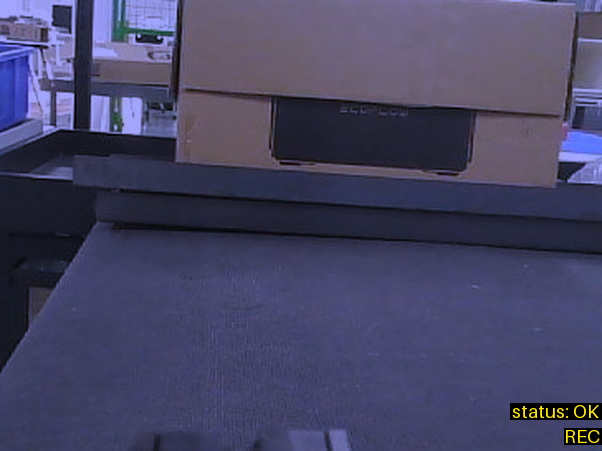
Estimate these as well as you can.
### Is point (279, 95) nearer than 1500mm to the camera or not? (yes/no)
yes

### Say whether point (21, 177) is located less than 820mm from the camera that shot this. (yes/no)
no

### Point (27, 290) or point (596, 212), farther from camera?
point (27, 290)

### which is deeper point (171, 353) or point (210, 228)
point (210, 228)

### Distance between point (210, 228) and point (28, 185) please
around 503mm

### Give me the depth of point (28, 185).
around 1352mm

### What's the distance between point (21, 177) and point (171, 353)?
around 850mm

